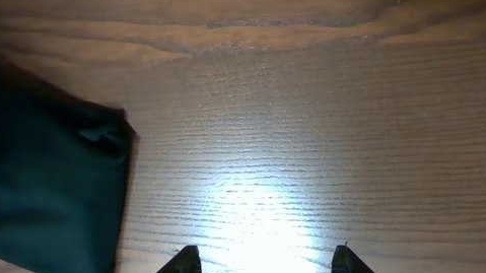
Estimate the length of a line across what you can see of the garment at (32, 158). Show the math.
Real size ≈ 15.9 cm
Edges: (9, 262), (46, 96)
Size in pixels = √((46 - 9)² + (262 - 96)²) = 170 px
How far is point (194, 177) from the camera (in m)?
0.276
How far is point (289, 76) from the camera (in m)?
0.244
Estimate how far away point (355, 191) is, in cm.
25.4
